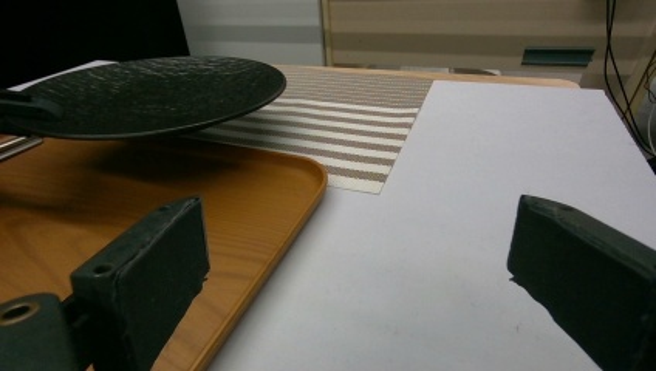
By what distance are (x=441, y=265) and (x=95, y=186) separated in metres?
0.264

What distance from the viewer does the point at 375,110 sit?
356 millimetres

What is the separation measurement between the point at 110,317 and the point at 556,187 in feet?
0.862

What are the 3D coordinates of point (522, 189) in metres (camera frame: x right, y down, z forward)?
(0.135, 0.003, 0.233)

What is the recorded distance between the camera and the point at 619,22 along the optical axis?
1086 mm

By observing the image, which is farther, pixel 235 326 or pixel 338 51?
pixel 338 51

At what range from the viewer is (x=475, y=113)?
333 millimetres

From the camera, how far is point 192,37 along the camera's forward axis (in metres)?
1.677

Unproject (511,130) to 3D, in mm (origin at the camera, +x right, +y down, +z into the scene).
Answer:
(165, -49, 301)

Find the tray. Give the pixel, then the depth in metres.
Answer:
(140, 192), 0.255 metres

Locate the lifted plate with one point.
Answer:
[147, 93]

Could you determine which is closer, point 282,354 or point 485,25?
point 282,354

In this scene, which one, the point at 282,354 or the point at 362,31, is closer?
the point at 282,354

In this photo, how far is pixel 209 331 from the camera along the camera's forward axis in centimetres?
15.7

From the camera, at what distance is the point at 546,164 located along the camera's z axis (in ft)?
0.836

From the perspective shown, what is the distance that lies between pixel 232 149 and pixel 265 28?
4.695 ft

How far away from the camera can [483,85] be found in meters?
0.391

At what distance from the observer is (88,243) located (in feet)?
0.691

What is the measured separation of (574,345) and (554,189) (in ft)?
0.395
